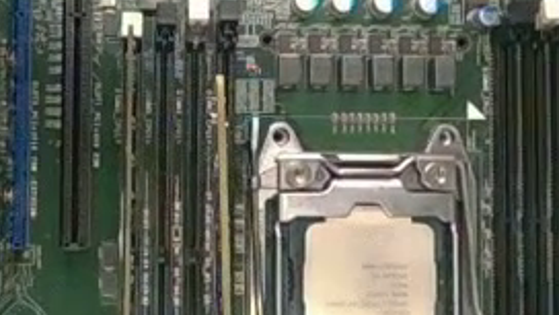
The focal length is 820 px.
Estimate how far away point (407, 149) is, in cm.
27.3
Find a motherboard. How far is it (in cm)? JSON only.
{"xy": [31, 122], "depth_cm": 27.0}
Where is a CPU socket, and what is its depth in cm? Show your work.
Position in the image: (366, 311)
Edge pixels: (249, 277), (475, 280)
Apparent span = √((475 − 249)² + (280 − 277)²) = 226 px
Real span ≈ 7.5 cm
Distance from the camera = focal length × real span / apparent span = 820 × 7.5 / 226 = 27.2 cm
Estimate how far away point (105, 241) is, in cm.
26.9
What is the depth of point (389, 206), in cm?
26.6
